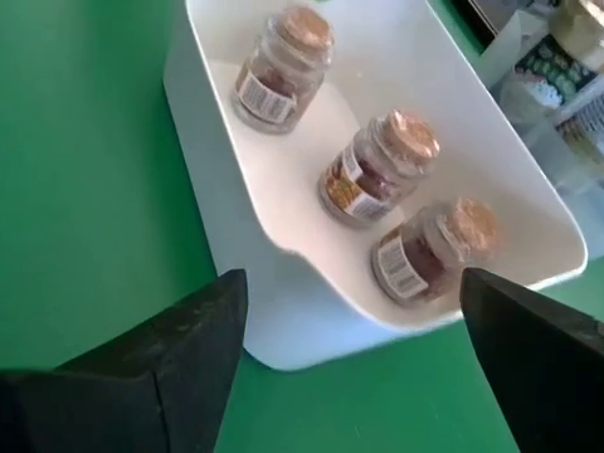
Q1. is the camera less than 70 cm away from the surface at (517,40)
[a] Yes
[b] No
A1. a

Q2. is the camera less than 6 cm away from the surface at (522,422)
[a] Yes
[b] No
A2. b

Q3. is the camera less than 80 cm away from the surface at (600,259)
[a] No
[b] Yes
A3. b

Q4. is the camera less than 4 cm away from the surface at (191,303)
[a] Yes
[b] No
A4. b

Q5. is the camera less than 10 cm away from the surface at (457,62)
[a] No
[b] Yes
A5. a

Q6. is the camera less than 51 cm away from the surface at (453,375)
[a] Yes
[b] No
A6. a

